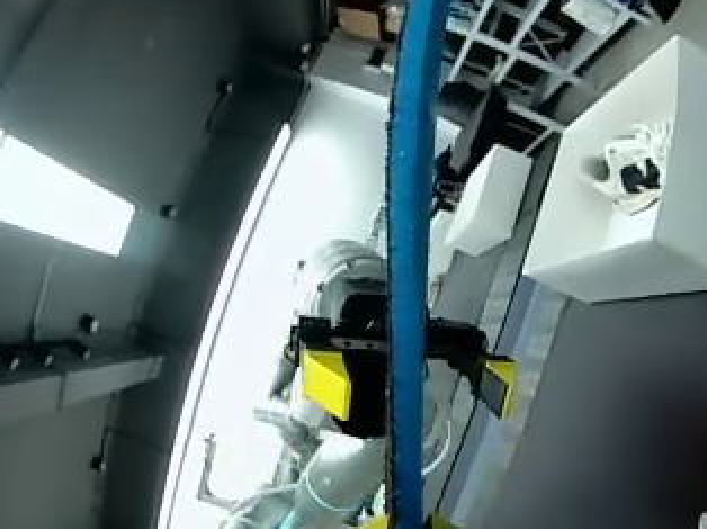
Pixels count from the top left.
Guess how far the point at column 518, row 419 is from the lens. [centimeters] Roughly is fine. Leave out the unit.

88

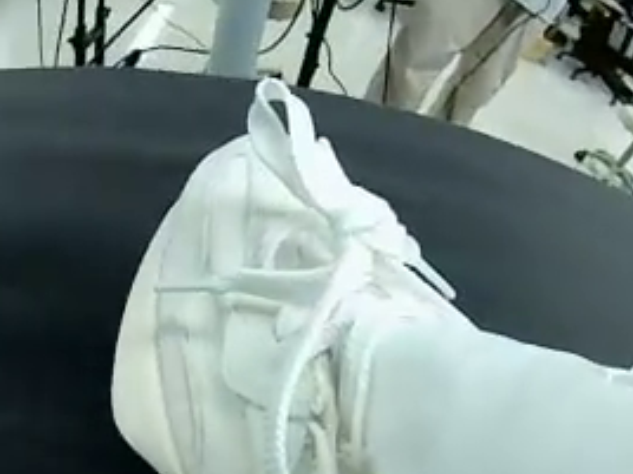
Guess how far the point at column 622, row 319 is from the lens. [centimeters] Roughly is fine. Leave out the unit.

39

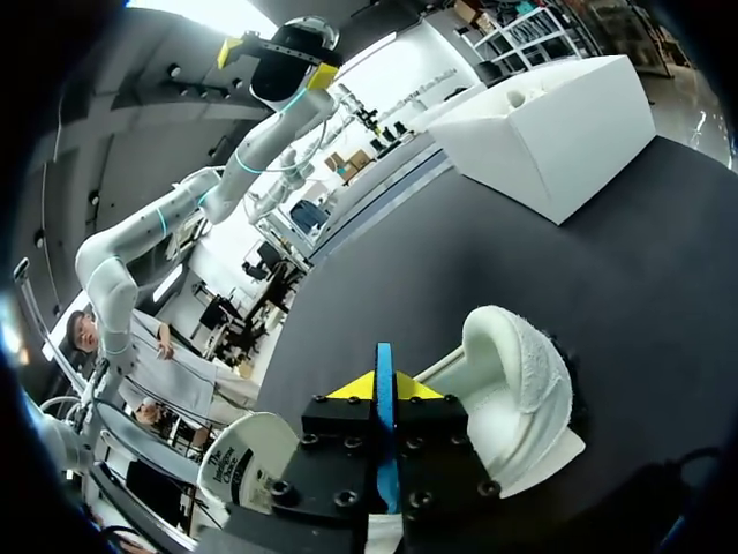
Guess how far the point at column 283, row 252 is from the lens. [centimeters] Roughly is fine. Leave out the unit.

201

